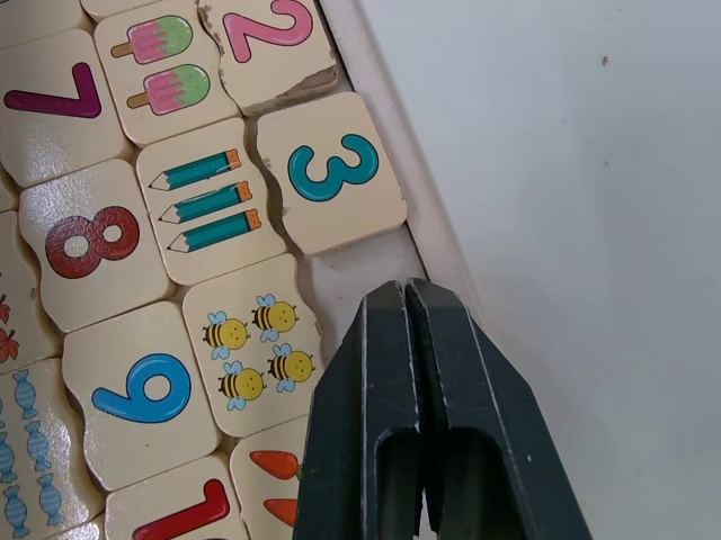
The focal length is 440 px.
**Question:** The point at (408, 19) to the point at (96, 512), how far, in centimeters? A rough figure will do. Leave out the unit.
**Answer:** 14

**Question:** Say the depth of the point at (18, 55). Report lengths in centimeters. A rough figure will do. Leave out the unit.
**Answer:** 11

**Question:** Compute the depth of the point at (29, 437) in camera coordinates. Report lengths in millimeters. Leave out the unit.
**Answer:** 94

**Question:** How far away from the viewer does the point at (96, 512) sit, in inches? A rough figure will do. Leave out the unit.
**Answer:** 4

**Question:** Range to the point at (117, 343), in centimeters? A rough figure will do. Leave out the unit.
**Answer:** 10

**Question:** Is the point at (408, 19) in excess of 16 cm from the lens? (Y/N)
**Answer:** N

